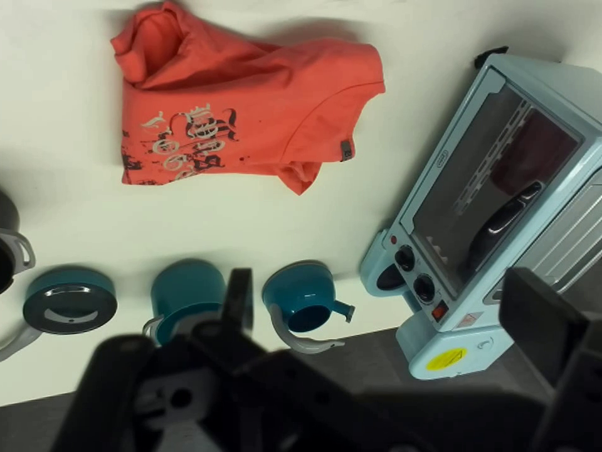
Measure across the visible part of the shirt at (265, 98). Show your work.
Real span ≈ 25.3 cm
Edges: (123, 90), (364, 105)
Span in pixels = √((364 - 123)² + (105 - 90)²) = 241 px
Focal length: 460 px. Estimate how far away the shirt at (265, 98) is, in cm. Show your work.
Distance = focal length · real span / span in pixels = 460 · 25.3 / 241 = 48.3 cm
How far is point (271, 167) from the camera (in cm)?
54.9
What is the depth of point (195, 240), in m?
0.625
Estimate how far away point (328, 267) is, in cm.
77.9
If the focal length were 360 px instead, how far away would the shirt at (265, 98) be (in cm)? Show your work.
Distance = focal length · real span / span in pixels = 360 · 25.3 / 241 = 37.8 cm
